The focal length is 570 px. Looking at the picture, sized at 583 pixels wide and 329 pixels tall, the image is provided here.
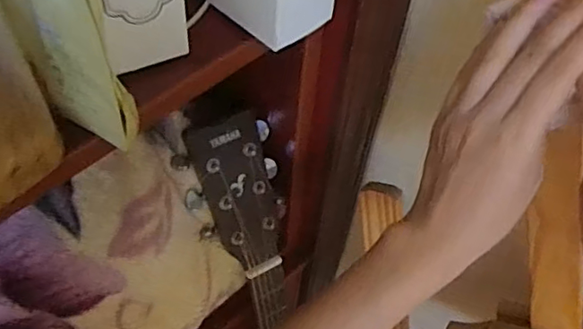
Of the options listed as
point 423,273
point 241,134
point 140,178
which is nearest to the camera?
point 423,273

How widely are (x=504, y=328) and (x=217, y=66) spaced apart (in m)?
0.329

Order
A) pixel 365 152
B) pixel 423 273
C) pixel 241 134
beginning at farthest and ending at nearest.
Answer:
1. pixel 365 152
2. pixel 241 134
3. pixel 423 273

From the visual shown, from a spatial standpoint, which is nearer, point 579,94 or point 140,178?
point 579,94

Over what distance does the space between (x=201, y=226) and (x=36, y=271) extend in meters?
0.164

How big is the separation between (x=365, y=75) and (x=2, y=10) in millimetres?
298

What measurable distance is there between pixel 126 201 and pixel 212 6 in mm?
187

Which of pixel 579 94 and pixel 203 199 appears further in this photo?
pixel 203 199

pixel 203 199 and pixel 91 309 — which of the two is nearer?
pixel 91 309

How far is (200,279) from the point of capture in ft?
1.881

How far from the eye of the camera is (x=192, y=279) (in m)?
0.564

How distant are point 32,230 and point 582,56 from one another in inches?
16.48

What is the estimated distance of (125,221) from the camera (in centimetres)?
50.1

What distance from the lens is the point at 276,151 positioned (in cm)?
60.4

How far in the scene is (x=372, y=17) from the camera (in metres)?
0.449

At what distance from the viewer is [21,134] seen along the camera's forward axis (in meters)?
0.311

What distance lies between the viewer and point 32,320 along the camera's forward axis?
50.5cm

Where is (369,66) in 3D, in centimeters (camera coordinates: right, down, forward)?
(6.4, -7.9, 49.4)

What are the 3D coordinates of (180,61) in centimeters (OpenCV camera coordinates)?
(-7.8, -6.9, 40.1)

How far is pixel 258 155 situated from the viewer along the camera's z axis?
1.891 feet

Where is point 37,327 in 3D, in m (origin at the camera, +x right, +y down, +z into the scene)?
(-0.239, 0.152, 0.505)

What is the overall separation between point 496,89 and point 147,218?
31.6cm

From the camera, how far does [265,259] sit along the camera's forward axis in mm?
612
